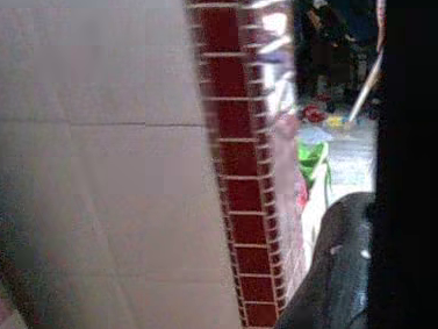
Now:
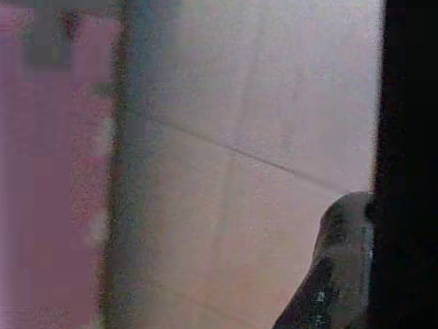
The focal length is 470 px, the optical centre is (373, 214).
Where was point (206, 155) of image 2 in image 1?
[43, 137]
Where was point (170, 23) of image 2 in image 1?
out of view
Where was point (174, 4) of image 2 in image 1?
out of view
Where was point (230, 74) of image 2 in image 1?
[20, 52]
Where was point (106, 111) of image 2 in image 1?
out of view
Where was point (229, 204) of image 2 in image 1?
[87, 174]
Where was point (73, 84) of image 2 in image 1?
out of view
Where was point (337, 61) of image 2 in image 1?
[103, 2]
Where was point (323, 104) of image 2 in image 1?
[113, 49]
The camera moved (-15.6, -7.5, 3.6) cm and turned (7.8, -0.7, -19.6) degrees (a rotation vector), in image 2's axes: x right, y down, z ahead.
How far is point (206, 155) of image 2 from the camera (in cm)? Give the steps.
Match in image 1: (43, 137)
Lens distortion: too large to triangulate
Depth by eye ≈ 54.5 cm
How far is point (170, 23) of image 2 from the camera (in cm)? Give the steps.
Match in image 1: out of view, so can't triangulate
Depth by eye ≈ 49.5 cm
